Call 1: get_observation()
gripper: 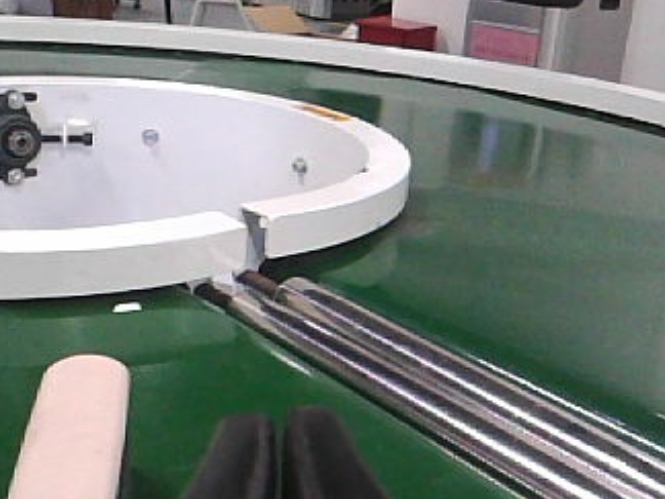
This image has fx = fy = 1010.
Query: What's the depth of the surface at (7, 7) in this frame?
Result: Looks like 212.3 cm.
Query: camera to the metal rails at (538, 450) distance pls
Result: Roughly 51.5 cm from the viewpoint.
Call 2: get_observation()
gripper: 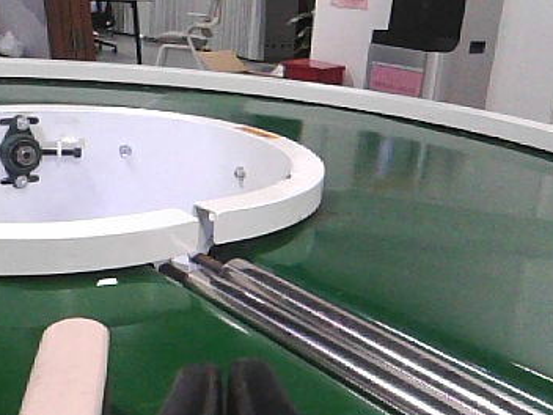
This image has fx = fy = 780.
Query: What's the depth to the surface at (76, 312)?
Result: It's roughly 57.3 cm from the lens.
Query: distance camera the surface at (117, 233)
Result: 63.6 cm or so.
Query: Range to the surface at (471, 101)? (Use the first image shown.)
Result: 141.3 cm from the camera.
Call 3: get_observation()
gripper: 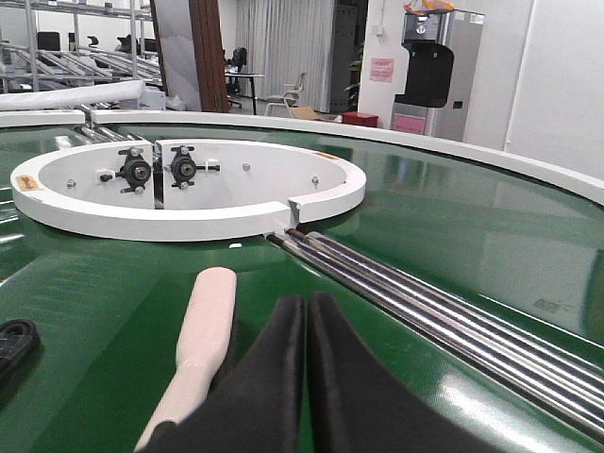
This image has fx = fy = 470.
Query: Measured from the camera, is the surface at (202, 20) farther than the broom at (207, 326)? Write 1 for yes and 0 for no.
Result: 1
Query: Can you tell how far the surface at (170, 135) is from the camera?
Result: Maybe 141.2 cm.
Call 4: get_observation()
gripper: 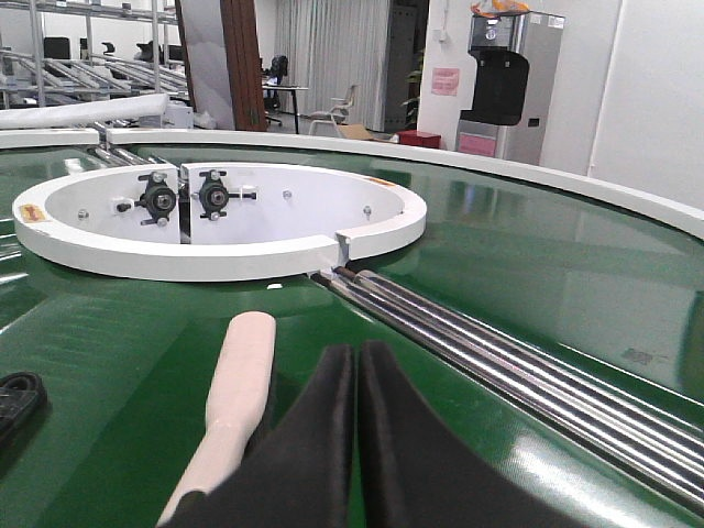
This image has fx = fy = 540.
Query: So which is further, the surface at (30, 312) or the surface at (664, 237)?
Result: The surface at (664, 237), I'd say.
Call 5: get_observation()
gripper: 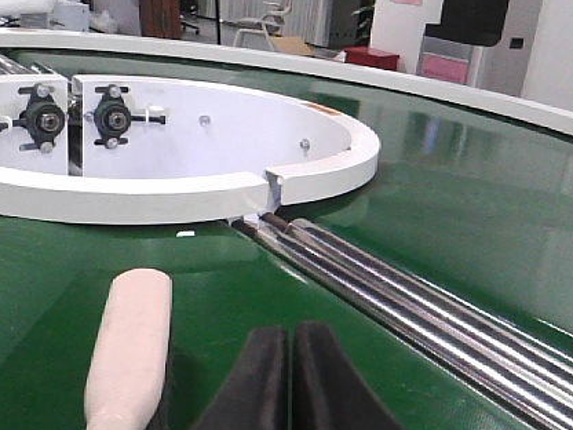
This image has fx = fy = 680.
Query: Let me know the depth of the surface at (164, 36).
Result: Roughly 204.6 cm.
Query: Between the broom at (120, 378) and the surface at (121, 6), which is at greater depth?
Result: I think the surface at (121, 6).
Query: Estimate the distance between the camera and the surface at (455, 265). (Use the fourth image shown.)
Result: Its depth is about 76.2 cm.
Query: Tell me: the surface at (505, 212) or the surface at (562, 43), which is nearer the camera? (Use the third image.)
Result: The surface at (505, 212) is closest.
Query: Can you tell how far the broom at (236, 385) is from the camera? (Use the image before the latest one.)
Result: About 34.3 cm.
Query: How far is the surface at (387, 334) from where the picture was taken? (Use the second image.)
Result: It's 59.0 cm away.
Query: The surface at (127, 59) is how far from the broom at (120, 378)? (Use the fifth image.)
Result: It comes to 134.9 cm.
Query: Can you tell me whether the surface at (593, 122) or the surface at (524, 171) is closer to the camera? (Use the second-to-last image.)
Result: the surface at (524, 171)
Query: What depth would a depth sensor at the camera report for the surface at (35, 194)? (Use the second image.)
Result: Its depth is about 112.3 cm.
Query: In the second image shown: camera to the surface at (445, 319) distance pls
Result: Close to 63.2 cm.
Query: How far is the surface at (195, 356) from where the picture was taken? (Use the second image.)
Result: It's 52.8 cm away.
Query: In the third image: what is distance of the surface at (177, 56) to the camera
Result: Depth: 213.1 cm.
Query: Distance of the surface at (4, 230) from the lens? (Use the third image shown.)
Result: Looks like 63.3 cm.
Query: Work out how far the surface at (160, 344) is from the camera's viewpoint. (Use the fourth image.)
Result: Roughly 49.6 cm from the viewpoint.
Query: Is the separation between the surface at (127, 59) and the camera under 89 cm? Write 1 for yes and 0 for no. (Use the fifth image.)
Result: 0
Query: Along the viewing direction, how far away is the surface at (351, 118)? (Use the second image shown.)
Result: Close to 146.7 cm.
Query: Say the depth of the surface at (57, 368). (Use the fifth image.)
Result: Maybe 42.2 cm.
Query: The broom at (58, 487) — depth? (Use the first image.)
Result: Depth: 34.4 cm.
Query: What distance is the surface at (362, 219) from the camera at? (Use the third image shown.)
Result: 78.9 cm, roughly.
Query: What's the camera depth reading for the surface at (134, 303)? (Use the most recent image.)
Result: About 39.6 cm from the camera.
